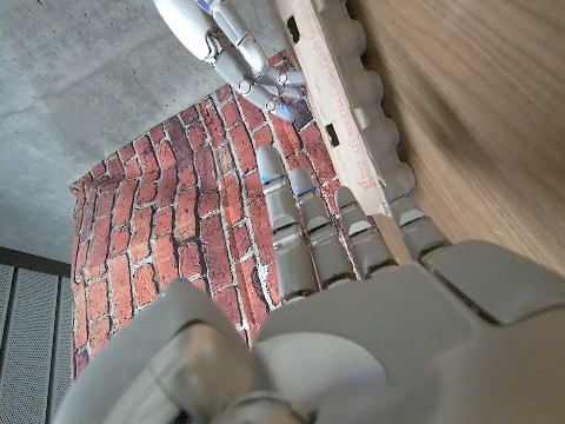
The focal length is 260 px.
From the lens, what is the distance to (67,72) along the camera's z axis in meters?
0.885

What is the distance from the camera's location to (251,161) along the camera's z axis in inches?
31.93

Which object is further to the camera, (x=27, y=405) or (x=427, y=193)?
(x=27, y=405)

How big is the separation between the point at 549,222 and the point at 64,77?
118.4 cm

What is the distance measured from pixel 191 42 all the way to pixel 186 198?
0.593 m

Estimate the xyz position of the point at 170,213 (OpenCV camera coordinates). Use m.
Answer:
(-0.324, 0.006, 0.800)

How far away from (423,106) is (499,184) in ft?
0.282

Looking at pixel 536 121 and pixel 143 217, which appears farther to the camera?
pixel 143 217

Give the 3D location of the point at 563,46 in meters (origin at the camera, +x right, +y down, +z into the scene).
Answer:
(0.111, -0.060, 0.095)

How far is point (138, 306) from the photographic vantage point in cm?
69.8

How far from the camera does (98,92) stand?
3.100ft

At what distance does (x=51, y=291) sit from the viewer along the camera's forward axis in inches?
57.34

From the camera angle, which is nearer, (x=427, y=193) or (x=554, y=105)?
(x=554, y=105)

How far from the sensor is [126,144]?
107.6 centimetres

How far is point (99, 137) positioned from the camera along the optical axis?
106.3cm

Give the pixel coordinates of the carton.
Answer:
[338, 108]

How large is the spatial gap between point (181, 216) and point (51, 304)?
1.166 meters

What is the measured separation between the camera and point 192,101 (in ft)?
3.408
